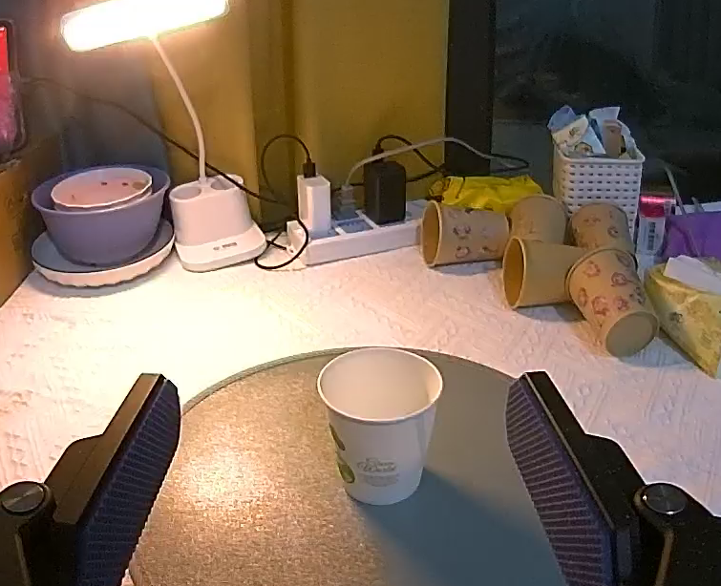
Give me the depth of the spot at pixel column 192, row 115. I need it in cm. About 60.0 centimeters
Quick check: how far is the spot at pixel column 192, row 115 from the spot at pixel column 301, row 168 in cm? About 15.0 centimeters
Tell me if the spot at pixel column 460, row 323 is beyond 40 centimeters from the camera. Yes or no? Yes
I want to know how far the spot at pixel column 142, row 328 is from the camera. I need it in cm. About 54.0 centimeters
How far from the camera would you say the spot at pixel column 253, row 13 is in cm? About 58.6 centimeters
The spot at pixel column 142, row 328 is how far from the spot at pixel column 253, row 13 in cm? About 35.8 centimeters
